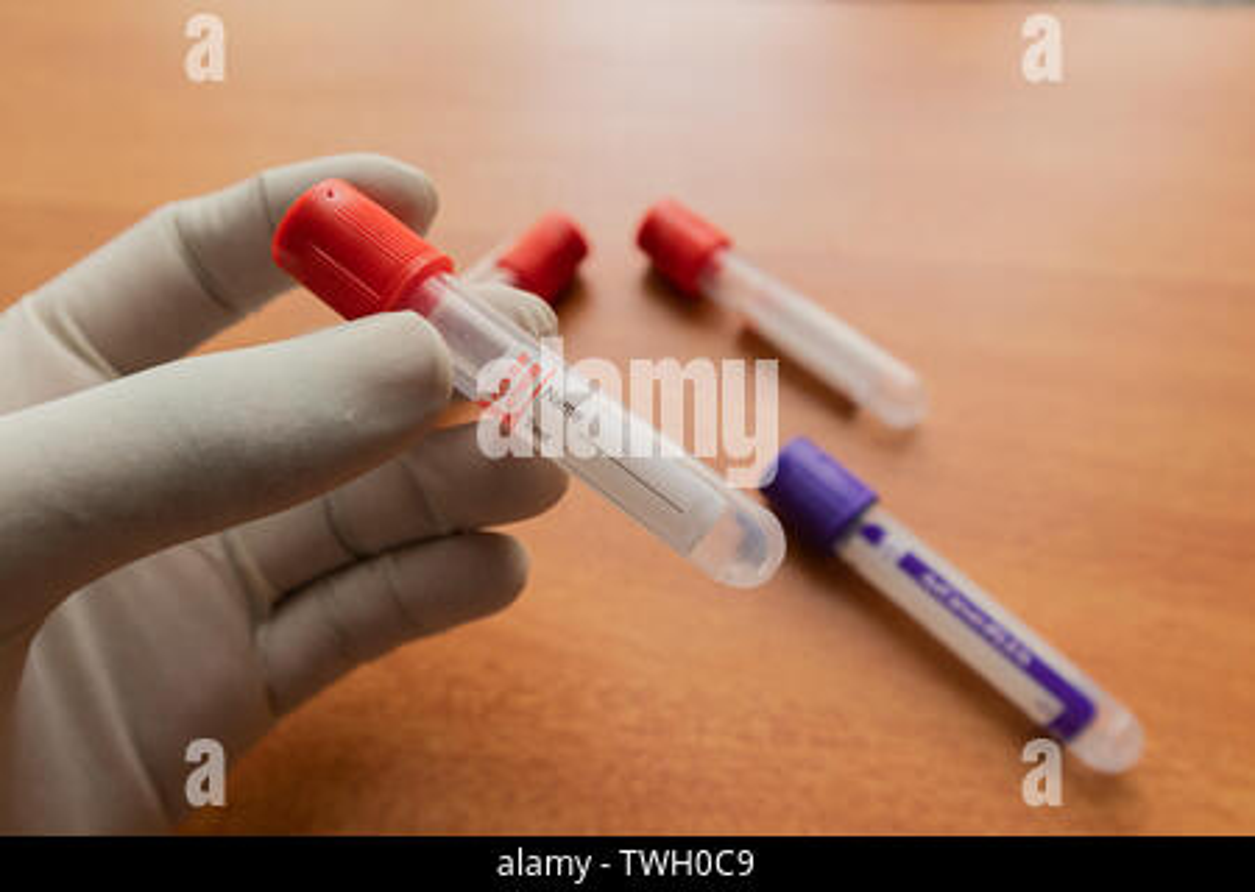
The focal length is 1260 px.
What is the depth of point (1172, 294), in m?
0.246
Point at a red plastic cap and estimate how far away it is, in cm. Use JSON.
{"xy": [352, 249], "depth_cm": 15.9}
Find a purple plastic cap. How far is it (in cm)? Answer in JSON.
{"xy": [815, 494], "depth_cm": 21.6}
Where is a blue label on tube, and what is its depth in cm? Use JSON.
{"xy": [997, 639], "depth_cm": 20.5}
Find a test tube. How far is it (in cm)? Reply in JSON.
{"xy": [542, 397], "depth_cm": 16.7}
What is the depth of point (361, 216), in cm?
15.8
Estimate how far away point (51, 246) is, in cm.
24.3
